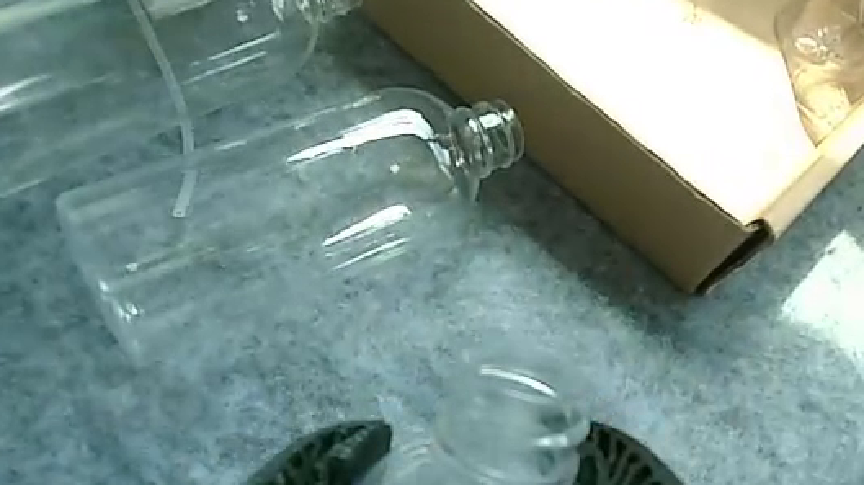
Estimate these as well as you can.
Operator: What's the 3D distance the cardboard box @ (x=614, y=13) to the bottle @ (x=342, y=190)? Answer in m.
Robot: 0.120 m.
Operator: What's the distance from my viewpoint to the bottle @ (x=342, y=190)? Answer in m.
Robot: 0.210 m.
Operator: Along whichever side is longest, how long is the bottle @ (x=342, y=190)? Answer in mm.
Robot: 118 mm.
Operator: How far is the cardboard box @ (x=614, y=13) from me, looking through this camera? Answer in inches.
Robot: 10.2 in.
